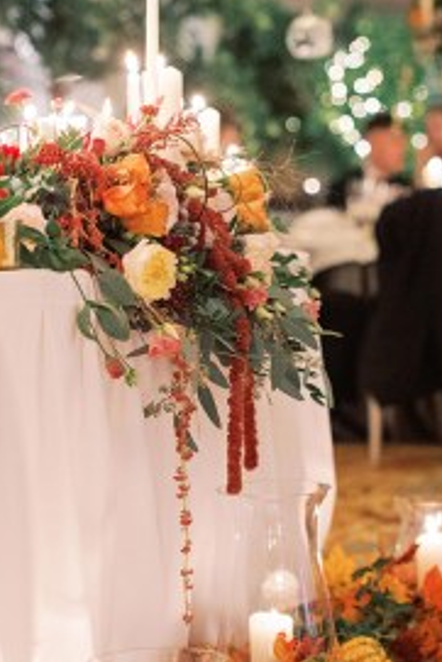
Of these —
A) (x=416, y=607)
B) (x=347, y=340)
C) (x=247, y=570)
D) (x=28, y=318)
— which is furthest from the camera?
(x=347, y=340)

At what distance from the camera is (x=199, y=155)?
3115 millimetres

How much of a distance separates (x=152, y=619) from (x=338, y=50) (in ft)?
40.9

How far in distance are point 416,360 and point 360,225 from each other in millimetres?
1024

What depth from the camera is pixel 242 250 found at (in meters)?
3.07

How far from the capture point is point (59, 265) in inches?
108

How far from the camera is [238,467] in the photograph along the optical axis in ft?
9.70

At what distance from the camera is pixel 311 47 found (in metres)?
12.3

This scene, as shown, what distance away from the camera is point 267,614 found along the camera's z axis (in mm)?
3105

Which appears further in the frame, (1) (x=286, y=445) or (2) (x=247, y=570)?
(1) (x=286, y=445)

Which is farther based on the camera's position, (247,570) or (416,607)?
(416,607)

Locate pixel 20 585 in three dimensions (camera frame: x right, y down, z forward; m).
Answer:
(-0.29, 0.36, 2.52)

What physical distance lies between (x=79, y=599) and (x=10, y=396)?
0.41m

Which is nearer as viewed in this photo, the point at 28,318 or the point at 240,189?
the point at 28,318

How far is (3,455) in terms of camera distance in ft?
8.17

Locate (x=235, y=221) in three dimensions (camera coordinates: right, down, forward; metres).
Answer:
(0.03, -0.19, 3.14)

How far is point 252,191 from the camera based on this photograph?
10.4 ft

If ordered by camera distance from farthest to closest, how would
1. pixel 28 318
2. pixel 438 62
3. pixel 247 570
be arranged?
pixel 438 62, pixel 247 570, pixel 28 318

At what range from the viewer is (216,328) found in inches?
118

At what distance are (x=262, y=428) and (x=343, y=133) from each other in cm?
1153

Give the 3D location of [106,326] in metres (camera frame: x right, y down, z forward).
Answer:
(-0.18, -0.01, 2.75)

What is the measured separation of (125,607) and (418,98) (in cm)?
1287

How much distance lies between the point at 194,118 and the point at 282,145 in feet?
35.6
